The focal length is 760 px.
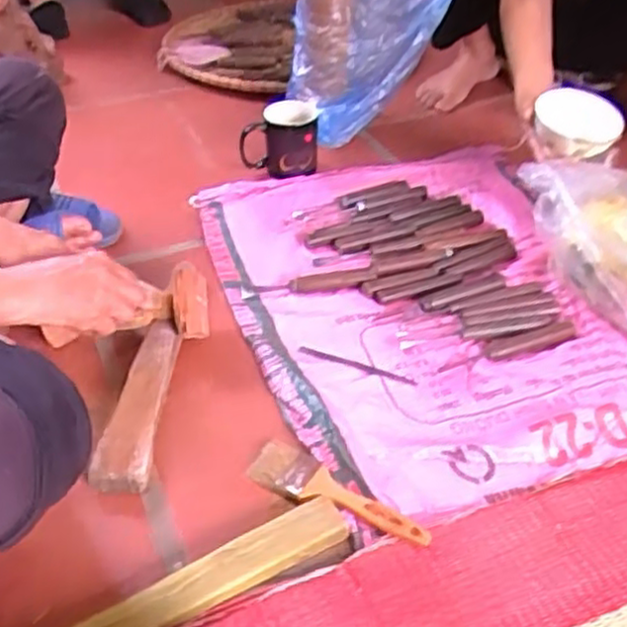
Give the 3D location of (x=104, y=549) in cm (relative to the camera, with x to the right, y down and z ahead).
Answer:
(-17.9, 20.2, 64.9)

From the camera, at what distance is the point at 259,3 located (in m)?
1.516

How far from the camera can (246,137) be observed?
1.063m

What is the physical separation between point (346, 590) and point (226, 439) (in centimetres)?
19.6

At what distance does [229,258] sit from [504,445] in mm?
424

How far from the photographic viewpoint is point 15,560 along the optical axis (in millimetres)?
618

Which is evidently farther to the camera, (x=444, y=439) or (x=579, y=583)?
(x=444, y=439)

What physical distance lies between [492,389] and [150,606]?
1.286 ft

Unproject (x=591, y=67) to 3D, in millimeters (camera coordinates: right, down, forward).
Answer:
(459, -405, 1251)

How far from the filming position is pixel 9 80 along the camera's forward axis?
0.839m

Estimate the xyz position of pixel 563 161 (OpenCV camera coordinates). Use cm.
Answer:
(29.3, -17.8, 89.3)

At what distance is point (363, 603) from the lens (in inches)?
24.02

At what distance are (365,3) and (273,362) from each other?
21.09 inches

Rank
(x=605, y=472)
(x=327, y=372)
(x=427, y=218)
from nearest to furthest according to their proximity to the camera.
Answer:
1. (x=605, y=472)
2. (x=327, y=372)
3. (x=427, y=218)

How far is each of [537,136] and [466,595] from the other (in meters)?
0.553

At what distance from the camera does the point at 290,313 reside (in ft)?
2.884

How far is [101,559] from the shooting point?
0.641 metres

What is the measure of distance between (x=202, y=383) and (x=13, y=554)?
0.867 feet

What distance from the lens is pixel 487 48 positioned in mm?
1266

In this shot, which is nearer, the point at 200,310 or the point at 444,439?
the point at 444,439

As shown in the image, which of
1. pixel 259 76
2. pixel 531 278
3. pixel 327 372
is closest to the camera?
pixel 327 372

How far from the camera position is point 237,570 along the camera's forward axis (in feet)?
2.056

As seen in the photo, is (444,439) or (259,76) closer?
(444,439)
